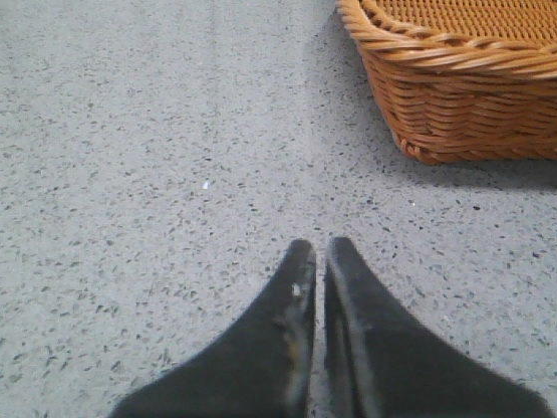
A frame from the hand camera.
Are you pointing at the brown wicker basket seen at (481, 86) closely enough that the miss is under 4 centimeters?
(A) No
(B) Yes
=> A
The brown wicker basket seen at (481, 86): still ahead of the fingertips after they advance 4 centimeters in the direction they face?
(A) No
(B) Yes
=> B
